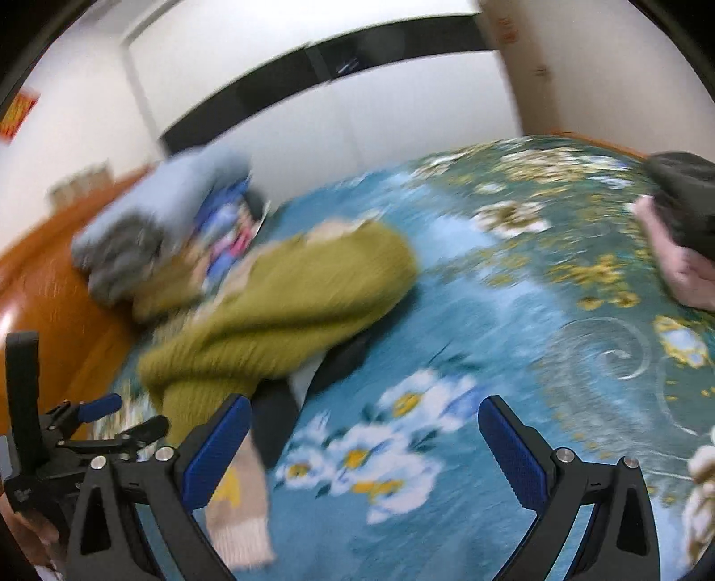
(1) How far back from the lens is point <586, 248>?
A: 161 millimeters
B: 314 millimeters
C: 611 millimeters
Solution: B
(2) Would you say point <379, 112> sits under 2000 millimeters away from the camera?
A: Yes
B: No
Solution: A
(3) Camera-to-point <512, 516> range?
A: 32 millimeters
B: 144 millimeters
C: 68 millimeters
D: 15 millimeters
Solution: B
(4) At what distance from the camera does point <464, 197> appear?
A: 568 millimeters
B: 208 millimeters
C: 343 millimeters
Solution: A
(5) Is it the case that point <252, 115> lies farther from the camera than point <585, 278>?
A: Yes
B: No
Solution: A
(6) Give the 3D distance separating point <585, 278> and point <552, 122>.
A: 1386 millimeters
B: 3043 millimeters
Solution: B
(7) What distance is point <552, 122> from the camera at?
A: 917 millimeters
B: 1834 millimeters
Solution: B
